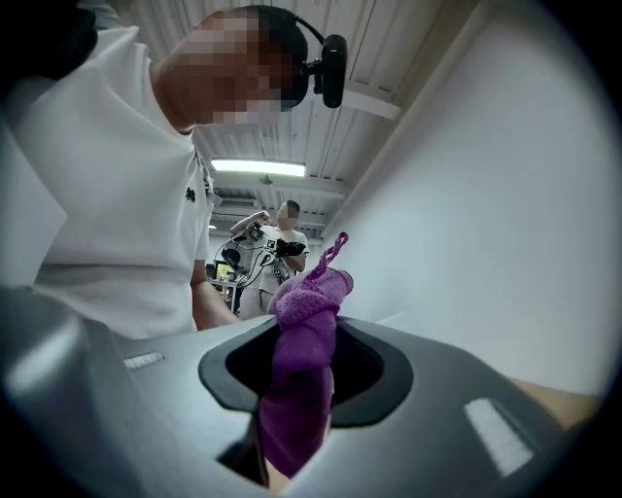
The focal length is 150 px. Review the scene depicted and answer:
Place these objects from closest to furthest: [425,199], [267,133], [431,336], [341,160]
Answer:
1. [431,336]
2. [425,199]
3. [267,133]
4. [341,160]

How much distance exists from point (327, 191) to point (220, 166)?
1.713 m

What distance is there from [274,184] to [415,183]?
2100mm

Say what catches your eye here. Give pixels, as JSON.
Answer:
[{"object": "cloth", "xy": [301, 374]}]

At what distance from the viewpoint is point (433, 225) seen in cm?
87.2

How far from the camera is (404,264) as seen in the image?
116.9cm

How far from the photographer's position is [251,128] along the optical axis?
1.668 m

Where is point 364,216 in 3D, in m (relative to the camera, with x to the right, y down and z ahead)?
(0.761, -0.418, 1.970)

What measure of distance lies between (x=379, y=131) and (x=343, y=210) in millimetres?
1548

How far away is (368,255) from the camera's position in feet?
5.934

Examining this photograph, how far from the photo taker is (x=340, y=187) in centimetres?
252.5

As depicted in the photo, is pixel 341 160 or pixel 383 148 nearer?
pixel 383 148

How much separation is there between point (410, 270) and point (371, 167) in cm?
141.6

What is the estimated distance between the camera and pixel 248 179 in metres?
2.341

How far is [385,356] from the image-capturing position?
56mm

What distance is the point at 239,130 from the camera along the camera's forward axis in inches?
66.46

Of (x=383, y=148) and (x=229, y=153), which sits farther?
(x=229, y=153)

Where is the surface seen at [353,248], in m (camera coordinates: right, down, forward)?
(0.673, 0.035, 2.266)
